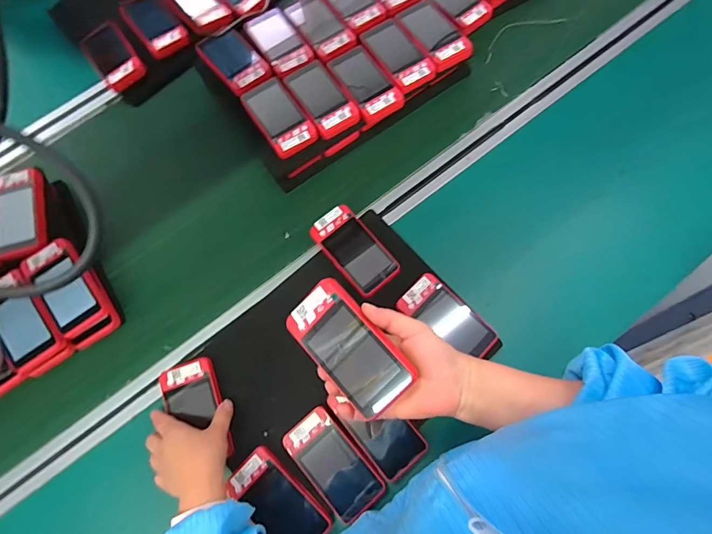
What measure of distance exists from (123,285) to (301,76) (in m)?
0.387

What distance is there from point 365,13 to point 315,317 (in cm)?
48.1

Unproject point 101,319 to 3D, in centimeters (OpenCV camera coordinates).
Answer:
(-32.4, 6.7, 53.5)

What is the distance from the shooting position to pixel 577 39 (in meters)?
0.683

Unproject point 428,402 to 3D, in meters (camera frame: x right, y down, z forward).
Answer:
(0.062, 0.116, 0.363)

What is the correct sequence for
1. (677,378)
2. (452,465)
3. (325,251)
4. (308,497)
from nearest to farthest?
(452,465), (677,378), (308,497), (325,251)

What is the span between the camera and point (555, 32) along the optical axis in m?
0.673

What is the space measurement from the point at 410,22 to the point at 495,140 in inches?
8.33

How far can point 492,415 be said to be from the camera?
0.351 metres

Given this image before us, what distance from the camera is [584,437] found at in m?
0.242

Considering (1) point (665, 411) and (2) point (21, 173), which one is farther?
(2) point (21, 173)

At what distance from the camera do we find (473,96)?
2.140ft

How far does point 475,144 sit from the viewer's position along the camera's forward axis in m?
0.616

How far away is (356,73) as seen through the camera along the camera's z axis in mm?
864

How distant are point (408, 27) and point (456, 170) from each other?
0.719 feet

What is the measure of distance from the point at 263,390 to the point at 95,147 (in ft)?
1.440

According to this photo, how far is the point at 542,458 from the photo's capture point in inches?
9.52

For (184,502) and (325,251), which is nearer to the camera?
(184,502)

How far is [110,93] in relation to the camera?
64.2cm

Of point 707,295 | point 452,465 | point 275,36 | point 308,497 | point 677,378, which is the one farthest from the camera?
point 707,295

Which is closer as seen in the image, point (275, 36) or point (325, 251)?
point (325, 251)

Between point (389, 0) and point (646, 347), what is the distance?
95.2 centimetres

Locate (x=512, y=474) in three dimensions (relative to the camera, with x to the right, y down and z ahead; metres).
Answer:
(0.090, 0.119, 0.242)
